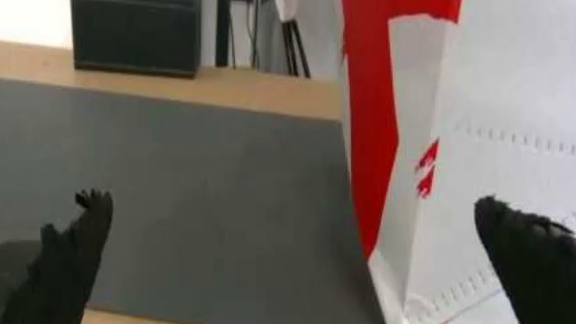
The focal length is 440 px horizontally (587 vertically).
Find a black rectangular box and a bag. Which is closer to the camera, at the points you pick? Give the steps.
Black rectangular box: pixel (129, 31), depth ≈ 72.4 cm
Bag: pixel (516, 13), depth ≈ 18.6 cm
Compare the depths: 18.6 < 72.4
Closer: bag
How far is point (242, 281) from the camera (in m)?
0.311
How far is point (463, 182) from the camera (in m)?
0.210
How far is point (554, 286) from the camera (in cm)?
9.7
